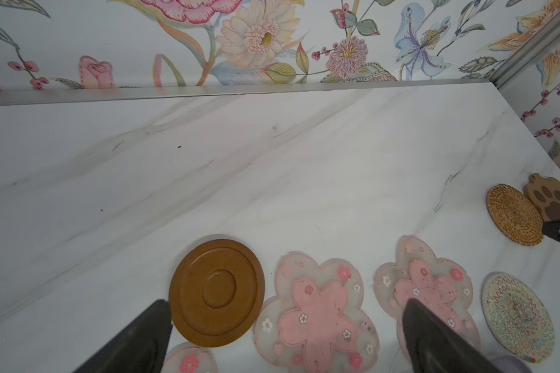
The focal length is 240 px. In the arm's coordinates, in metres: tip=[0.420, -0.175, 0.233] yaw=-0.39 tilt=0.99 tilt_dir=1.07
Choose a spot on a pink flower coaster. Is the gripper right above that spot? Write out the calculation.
Pink flower coaster: pixel (315, 334)
Where the gripper would land: (252, 322)
Error right in the picture ≈ 0.077 m
Error up in the picture ≈ -0.012 m
Picture right, in the arm's axes = (cos(yaw), sin(yaw)) = (cos(-0.39), sin(-0.39)) = (0.925, -0.380)
Picture up, in the arm's axes = (-sin(yaw), cos(yaw)) = (0.380, 0.925)
Move = error right × picture right + error up × picture up = 0.077 × (0.925, -0.380) + (-0.012) × (0.380, 0.925) = (0.067, -0.040) m
Goal = tip + move = (0.420, -0.175) + (0.067, -0.040) = (0.487, -0.215) m
Distance to move = √(0.067² + (-0.040)²) = 0.078 m
Lined up (within 0.02 m)? 0.078 ≥ 0.02, so no
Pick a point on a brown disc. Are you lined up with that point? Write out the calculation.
Brown disc: pixel (218, 280)
Where the gripper would land: (252, 322)
Error right in the picture ≈ -0.044 m
Error up in the picture ≈ 0.041 m
Picture right, in the arm's axes = (cos(yaw), sin(yaw)) = (cos(-0.39), sin(-0.39)) = (0.925, -0.380)
Picture up, in the arm's axes = (-sin(yaw), cos(yaw)) = (0.380, 0.925)
Move = error right × picture right + error up × picture up = -0.044 × (0.925, -0.380) + 0.041 × (0.380, 0.925) = (-0.025, 0.055) m
Goal = tip + move = (0.420, -0.175) + (-0.025, 0.055) = (0.395, -0.120) m
Distance to move = √((-0.025)² + 0.055²) = 0.060 m
Lined up (within 0.02 m)? 0.060 ≥ 0.02, so no
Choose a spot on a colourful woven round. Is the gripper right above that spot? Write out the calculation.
Colourful woven round: pixel (517, 316)
Where the gripper would land: (252, 322)
Error right in the picture ≈ 0.383 m
Error up in the picture ≈ 0.005 m
Picture right, in the arm's axes = (cos(yaw), sin(yaw)) = (cos(-0.39), sin(-0.39)) = (0.925, -0.380)
Picture up, in the arm's axes = (-sin(yaw), cos(yaw)) = (0.380, 0.925)
Move = error right × picture right + error up × picture up = 0.383 × (0.925, -0.380) + 0.005 × (0.380, 0.925) = (0.356, -0.141) m
Goal = tip + move = (0.420, -0.175) + (0.356, -0.141) = (0.776, -0.316) m
Distance to move = √(0.356² + (-0.141)²) = 0.383 m
Lined up (within 0.02 m)? 0.383 ≥ 0.02, so no
